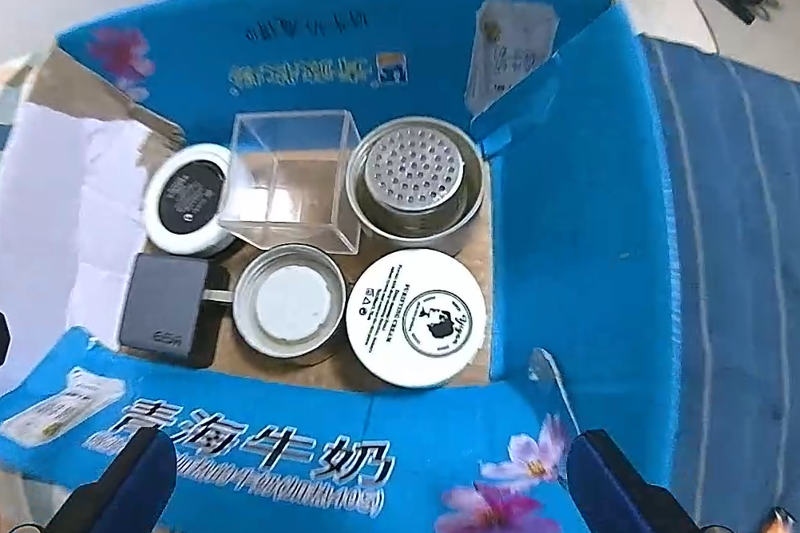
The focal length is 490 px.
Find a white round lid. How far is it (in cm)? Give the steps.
Pixel: (415, 309)
Endpoints: (366, 367), (466, 268)
Apparent span = sqrt((466 - 366)**2 + (367 - 268)**2) = 141 px
Actual span ~ 6.5 cm
Distance = focal length * actual span / apparent span = 490 * 6.5 / 141 = 22.6 cm
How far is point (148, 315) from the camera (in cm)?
25.7
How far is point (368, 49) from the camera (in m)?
0.232
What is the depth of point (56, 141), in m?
0.248
